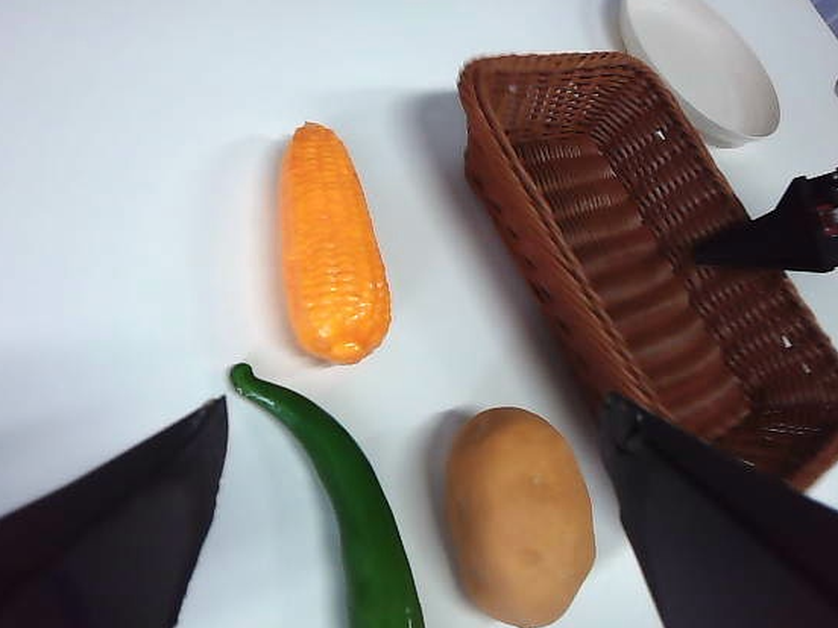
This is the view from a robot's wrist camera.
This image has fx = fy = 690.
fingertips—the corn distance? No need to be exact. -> Estimated at 201 mm.
